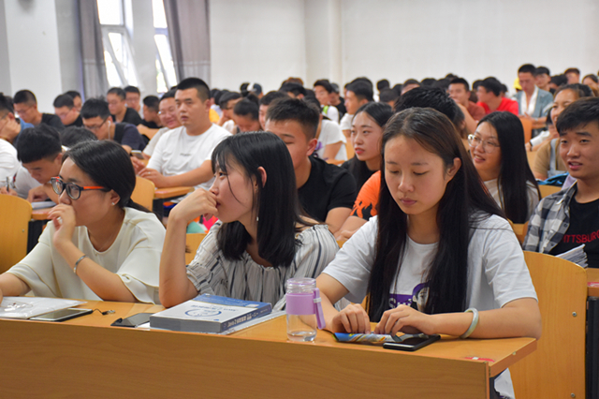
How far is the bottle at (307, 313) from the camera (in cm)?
265.3
